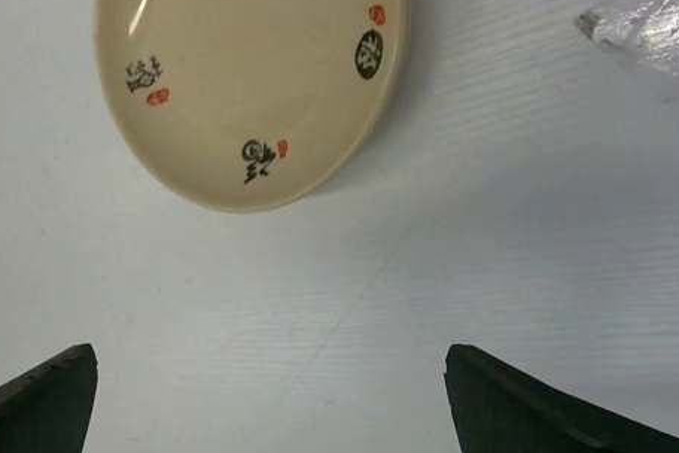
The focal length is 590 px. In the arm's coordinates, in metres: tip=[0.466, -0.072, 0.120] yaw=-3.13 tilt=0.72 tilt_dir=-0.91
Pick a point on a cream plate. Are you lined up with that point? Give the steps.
Cream plate: pixel (253, 29)
Where the gripper would land if lowered straight down: (407, 244)
Gap right in the image ≈ -0.071 m
Gap up in the image ≈ 0.093 m
Image right, in the arm's axes = (cos(yaw), sin(yaw)) = (cos(-3.13), sin(-3.13)) = (-1.000, -0.012)
Image up, in the arm's axes = (-sin(yaw), cos(yaw)) = (0.012, -1.000)
Move = gap right * image right + gap up * image up = -0.071 * (-1.000, -0.012) + 0.093 * (0.012, -1.000) = (0.072, -0.092) m
Target = tip + move = (0.466, -0.072) + (0.072, -0.092) = (0.538, -0.164) m
Length of the move = sqrt(0.072^2 + (-0.092)^2) = 0.117 m
Lined up (within 0.02 m)? 0.117 >= 0.02, so no
